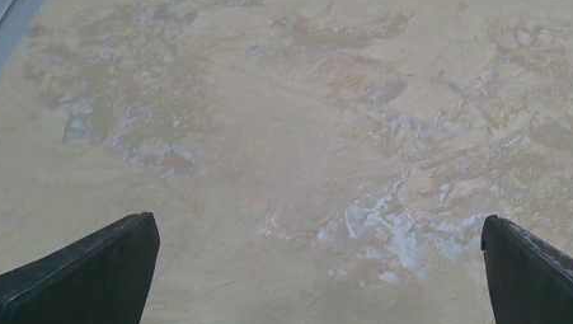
In this image, the depth of pixel (x=208, y=182) is roughly 25 cm.
In this image, the depth of pixel (x=163, y=244) is roughly 24 cm.
In this image, the depth of pixel (x=296, y=93) is roughly 27 cm.
In this image, the depth of pixel (x=463, y=48) is roughly 27 cm.
